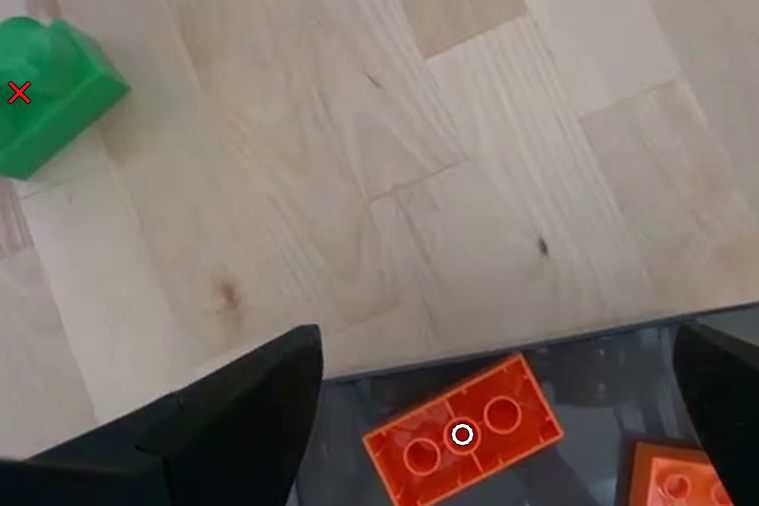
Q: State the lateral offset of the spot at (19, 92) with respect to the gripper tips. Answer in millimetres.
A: Left: 174 millimeters
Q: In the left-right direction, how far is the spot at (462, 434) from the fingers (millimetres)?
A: Left: 4 millimeters
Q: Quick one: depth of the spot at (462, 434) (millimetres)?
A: 187 millimeters
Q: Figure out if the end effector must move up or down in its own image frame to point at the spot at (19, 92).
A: Up
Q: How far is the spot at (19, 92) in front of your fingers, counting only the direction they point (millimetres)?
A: 118 millimeters
